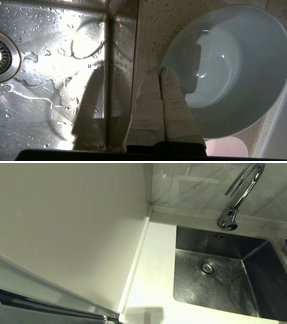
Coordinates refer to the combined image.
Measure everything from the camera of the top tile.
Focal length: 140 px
depth of point [18, 150]
Reply in plain English. I'd say 351 millimetres.
What's the distance from my viewpoint to point [75, 147]? Reply in plain English. Point [75, 147] sits about 389 millimetres away.
Please determine how far apart point [18, 150] and point [75, 147] are. Reply in plain English. That's roughly 128 millimetres.
